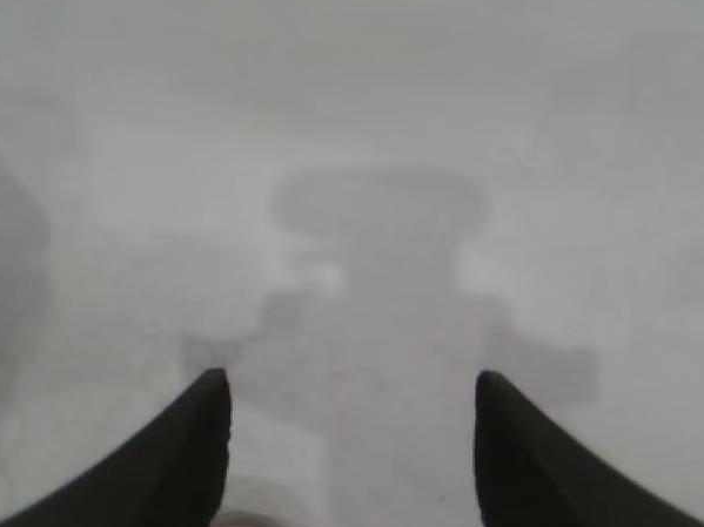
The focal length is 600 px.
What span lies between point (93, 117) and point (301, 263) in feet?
0.348

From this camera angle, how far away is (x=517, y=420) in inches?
3.89

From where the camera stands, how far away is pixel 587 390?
0.779 feet

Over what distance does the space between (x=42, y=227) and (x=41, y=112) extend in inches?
1.90

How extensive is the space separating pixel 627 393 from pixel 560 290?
0.155ft

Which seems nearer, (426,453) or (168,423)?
(168,423)

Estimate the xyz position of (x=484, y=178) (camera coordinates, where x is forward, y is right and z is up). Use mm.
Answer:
(242, 53, 34)

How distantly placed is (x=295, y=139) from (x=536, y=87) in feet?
0.325

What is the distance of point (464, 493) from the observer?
240mm

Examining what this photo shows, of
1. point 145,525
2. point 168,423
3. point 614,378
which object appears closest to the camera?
point 145,525

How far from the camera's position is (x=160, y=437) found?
0.093 m

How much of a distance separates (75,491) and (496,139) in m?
0.204

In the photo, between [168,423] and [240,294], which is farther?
[240,294]

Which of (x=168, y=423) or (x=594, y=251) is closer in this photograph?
(x=168, y=423)

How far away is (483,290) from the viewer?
240 millimetres

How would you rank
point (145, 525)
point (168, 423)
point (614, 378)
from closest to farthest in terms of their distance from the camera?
point (145, 525)
point (168, 423)
point (614, 378)

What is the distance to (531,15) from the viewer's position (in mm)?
243

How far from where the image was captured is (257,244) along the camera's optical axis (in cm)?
24.6

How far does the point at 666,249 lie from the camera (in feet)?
0.776

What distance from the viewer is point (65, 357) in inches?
9.86

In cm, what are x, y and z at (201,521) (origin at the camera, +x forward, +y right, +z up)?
(10.3, -2.5, -4.3)

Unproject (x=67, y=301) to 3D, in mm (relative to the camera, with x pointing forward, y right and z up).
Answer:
(251, -117, -15)

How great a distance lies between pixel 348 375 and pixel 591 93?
0.488 ft
